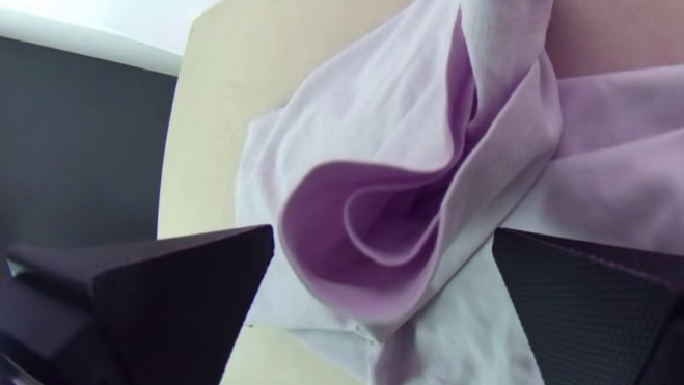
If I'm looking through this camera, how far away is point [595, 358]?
55 millimeters

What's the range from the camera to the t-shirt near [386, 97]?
182 millimeters

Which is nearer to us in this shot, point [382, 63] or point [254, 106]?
Point [382, 63]

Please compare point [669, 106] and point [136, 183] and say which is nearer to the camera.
Point [669, 106]

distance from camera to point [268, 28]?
339 millimeters

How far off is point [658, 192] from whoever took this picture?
98 millimeters

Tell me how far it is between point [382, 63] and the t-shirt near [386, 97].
30 millimeters

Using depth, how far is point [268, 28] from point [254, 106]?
85 millimeters

